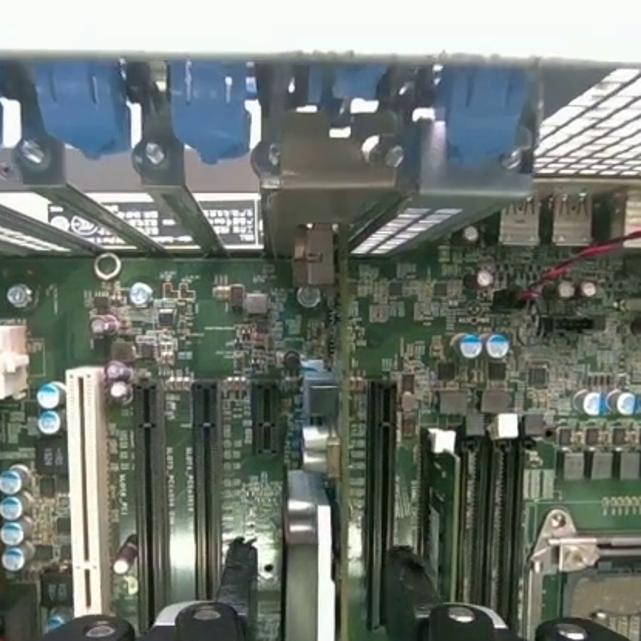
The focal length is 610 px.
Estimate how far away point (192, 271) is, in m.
0.211
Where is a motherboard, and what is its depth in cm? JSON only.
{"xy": [266, 462], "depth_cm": 21.8}
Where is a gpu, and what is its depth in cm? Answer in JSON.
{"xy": [308, 618], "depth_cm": 14.6}
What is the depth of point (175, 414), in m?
0.215
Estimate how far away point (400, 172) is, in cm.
10.5
